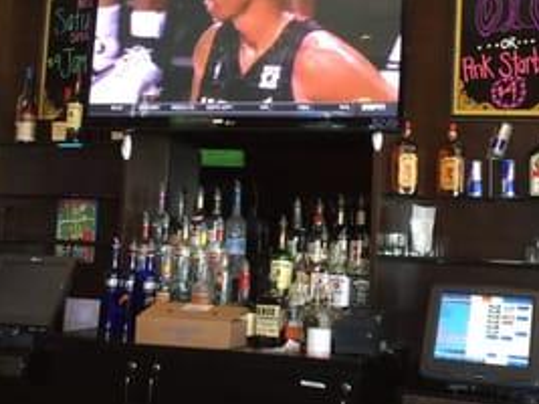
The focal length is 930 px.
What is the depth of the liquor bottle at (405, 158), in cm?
333.8
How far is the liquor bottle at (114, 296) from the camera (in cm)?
334.4
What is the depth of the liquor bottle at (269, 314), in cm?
311.5
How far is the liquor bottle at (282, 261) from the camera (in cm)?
332.0
